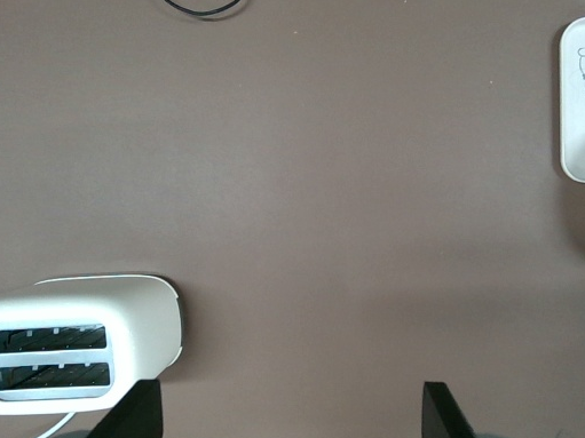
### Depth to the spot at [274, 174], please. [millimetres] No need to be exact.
624 mm

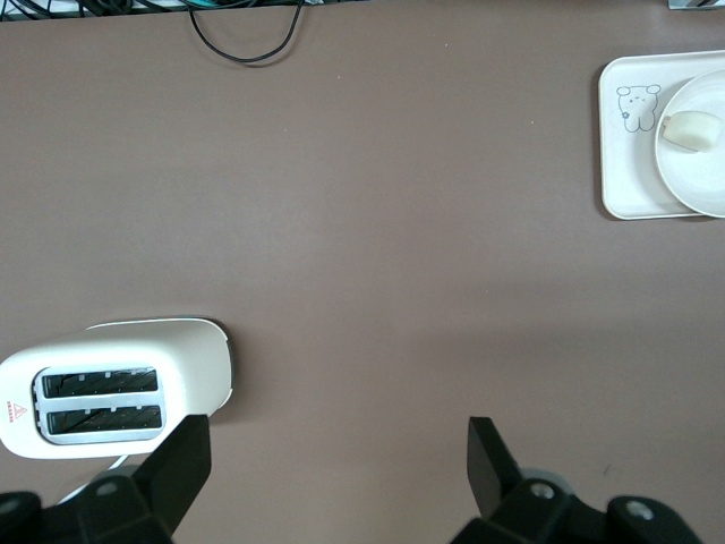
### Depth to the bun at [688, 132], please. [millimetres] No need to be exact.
601 mm

